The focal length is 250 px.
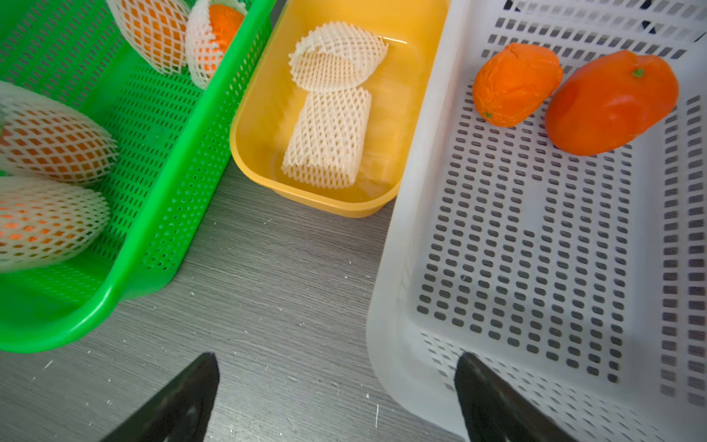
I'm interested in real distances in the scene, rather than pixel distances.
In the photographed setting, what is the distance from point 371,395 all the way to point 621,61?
331 millimetres

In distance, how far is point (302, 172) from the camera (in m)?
0.242

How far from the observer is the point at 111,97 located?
0.317 m

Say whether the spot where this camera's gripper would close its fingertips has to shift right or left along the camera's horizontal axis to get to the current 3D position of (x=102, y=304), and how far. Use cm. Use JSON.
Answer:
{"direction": "left", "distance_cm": 15.0}

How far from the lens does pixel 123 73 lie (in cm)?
32.4

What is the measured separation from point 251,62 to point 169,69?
16.1 cm

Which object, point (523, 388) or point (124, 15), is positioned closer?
point (523, 388)

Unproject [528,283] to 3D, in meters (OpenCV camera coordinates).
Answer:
(0.175, 0.052, 0.229)

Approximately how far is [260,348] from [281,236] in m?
0.103

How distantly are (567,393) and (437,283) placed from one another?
11.8cm

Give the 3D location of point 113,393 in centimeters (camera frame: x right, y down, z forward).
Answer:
(-21.7, 15.2, 23.6)

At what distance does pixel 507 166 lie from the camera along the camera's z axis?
25.7cm

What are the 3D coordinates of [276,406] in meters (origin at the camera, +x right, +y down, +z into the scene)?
(-0.057, 0.154, 0.222)

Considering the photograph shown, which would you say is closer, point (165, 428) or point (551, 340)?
point (165, 428)

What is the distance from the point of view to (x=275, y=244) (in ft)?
0.852

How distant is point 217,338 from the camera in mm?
241

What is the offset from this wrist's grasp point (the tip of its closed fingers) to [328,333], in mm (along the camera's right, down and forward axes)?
(-12, 46, 139)

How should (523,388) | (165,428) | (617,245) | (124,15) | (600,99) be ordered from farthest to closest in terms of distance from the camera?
(124,15) → (617,245) → (600,99) → (523,388) → (165,428)

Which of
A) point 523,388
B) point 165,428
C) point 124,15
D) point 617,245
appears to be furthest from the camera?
point 124,15

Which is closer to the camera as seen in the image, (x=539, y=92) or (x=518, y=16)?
(x=539, y=92)

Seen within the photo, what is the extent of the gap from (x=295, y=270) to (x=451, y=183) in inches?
7.25

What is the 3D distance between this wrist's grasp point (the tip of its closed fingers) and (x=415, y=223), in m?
0.093

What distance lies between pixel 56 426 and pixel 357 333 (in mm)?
296

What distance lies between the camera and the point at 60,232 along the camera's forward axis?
226 millimetres

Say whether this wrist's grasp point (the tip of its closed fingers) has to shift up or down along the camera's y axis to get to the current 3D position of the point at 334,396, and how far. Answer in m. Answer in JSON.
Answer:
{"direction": "down", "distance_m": 0.094}

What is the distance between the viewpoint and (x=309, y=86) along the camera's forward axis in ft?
0.860

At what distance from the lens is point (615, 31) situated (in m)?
0.230
